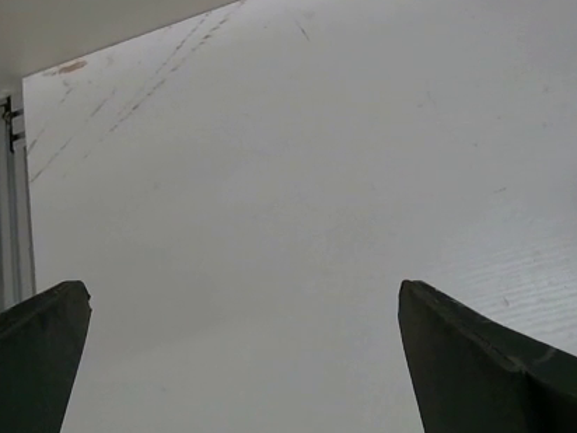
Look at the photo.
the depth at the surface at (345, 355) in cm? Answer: 41
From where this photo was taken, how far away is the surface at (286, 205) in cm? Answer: 46
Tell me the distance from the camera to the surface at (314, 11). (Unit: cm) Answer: 53
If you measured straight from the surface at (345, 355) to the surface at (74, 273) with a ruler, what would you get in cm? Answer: 24
